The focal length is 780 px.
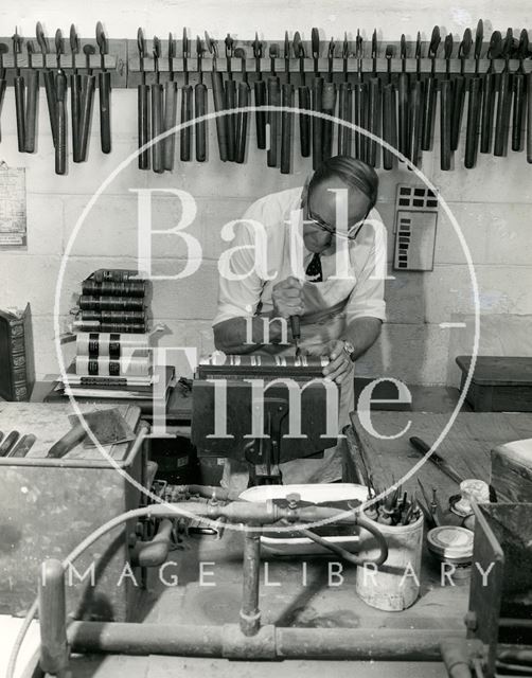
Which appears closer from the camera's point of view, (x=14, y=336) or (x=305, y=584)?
(x=305, y=584)

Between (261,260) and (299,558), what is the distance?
4.44 ft

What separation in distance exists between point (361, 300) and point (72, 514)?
174cm

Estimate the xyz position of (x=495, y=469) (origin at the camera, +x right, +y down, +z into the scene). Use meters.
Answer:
(0.46, 0.26, 1.56)

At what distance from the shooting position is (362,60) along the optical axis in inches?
123

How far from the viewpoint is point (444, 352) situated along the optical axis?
11.6 feet

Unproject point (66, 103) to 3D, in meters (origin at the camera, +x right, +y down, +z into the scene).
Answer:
(-0.83, -0.98, 3.21)

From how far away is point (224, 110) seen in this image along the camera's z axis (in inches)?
124

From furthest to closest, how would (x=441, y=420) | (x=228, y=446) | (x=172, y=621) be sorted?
(x=441, y=420)
(x=228, y=446)
(x=172, y=621)

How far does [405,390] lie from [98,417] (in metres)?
2.20

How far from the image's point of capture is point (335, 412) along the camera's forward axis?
1.96 metres

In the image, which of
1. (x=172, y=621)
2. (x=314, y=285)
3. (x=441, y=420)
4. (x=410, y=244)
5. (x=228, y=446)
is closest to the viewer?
(x=172, y=621)

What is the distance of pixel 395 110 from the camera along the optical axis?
3123 millimetres

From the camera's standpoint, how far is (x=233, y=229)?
3408mm

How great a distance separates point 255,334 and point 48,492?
1294 mm

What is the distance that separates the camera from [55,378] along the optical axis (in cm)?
345

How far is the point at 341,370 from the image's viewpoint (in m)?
2.20

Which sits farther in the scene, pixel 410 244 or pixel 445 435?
pixel 410 244

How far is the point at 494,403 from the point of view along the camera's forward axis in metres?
3.00

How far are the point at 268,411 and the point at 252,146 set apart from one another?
1.77 m

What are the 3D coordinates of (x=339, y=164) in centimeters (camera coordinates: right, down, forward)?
(23, -54, 242)

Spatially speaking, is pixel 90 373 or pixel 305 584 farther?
pixel 90 373

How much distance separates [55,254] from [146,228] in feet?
1.38
